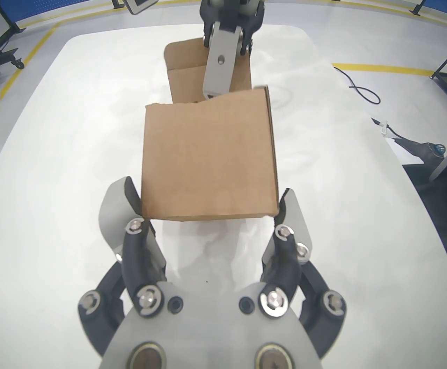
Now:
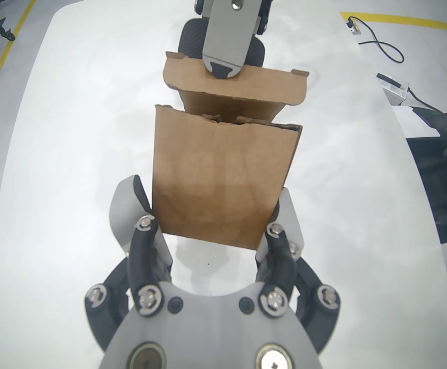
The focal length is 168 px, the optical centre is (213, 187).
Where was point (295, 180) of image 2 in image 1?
[298, 191]
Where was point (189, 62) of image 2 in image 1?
moved
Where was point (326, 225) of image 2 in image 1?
[334, 235]
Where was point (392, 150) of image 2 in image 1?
[385, 165]
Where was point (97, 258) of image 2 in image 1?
[83, 271]
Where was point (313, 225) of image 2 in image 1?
[320, 236]
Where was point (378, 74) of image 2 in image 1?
hidden
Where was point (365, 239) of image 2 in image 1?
[374, 249]
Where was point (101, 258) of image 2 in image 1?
[87, 271]
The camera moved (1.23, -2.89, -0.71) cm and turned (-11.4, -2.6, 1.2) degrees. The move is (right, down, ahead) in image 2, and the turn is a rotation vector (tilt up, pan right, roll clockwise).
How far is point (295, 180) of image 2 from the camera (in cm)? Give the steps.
In image 1: (298, 191)
Lens distortion: small
Corrected for the turn = (298, 191) rotated by (11.4, 2.6, -1.2) degrees = (309, 155)
Disparity in y = 155 - 180 = -25 px
Pixels from centre = 155 - 187 = -32 px
Depth = (focal length · move down - pixels from centre · move ahead) / disparity = (168 · (-2.89) - (-32) · (-0.71)) / (-25) = (-485.52 - 22.72) / (-25) = -508.24 / (-25) = 20.3 cm
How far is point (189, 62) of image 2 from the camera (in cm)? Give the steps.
In image 1: it moved, so can't triangulate
Depth by eye ≈ 8.3 cm
